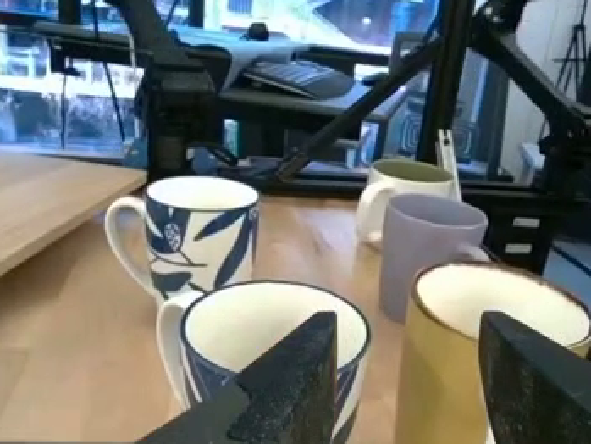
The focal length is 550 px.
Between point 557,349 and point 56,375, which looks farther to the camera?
point 56,375

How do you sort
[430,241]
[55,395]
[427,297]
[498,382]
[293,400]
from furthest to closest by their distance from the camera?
[430,241], [55,395], [427,297], [498,382], [293,400]

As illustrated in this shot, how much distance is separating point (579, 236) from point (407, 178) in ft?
10.36

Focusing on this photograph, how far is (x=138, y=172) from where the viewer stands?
26.49 inches

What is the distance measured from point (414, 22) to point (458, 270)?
3.54 meters

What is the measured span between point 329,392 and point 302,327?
0.01 metres

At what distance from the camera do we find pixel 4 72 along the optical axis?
3.11 metres

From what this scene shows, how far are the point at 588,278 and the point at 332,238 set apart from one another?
2.77 m

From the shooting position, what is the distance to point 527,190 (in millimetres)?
875

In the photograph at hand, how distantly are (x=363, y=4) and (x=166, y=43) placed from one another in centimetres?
302.5

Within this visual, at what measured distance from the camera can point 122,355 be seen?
40.6cm

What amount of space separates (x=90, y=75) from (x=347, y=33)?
2437 millimetres

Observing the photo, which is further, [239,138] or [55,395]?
[239,138]

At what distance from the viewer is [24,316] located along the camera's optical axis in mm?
443

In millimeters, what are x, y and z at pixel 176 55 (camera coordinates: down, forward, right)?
(-206, 703, -144)

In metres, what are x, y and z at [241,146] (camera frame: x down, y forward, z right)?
(-0.170, 1.273, -0.118)

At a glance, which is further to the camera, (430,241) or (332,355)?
(430,241)

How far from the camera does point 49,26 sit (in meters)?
1.30

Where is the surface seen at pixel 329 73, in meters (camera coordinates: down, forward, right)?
(-0.394, 1.469, 0.095)

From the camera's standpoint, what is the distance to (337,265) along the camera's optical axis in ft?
1.92

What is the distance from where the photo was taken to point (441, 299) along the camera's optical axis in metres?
0.28

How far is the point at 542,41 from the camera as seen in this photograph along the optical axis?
10.459 feet

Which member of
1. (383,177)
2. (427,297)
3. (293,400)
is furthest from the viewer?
(383,177)
